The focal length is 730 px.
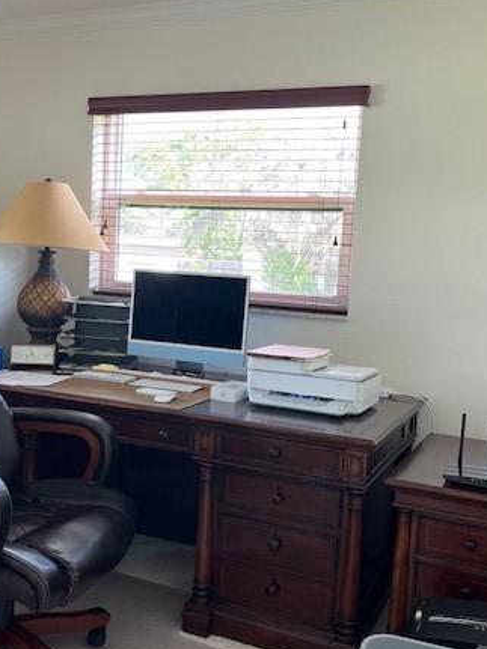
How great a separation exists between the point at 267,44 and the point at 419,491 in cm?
191

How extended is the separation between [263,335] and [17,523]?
1365 mm

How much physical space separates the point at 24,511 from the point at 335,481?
3.05 feet

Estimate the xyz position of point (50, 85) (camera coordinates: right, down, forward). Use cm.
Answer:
(-92, -114, 348)

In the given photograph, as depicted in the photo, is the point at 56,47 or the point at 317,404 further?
the point at 56,47

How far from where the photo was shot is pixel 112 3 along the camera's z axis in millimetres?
3203

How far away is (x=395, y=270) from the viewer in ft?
9.45

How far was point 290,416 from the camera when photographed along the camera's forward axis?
2.35 meters

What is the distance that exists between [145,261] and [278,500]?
4.77ft

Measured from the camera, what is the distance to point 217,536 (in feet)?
7.81

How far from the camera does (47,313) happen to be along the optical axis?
3.03m

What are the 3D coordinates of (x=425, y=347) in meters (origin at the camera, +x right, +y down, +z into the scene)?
(0.70, 0.09, 2.85)

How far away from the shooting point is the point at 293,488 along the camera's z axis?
7.44ft

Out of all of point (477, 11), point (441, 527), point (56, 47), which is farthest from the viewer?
point (56, 47)

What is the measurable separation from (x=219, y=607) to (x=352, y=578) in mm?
476

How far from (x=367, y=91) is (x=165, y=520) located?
6.33 ft

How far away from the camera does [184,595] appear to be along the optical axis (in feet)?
8.65

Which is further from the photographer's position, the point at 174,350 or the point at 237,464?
the point at 174,350

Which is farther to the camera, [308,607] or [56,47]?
[56,47]

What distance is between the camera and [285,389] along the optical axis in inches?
94.7

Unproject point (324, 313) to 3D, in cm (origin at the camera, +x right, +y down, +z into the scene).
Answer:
(33, -4, 299)

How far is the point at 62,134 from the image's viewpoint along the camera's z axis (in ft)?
11.4

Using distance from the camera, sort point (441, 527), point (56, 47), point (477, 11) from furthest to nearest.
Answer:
point (56, 47) → point (477, 11) → point (441, 527)
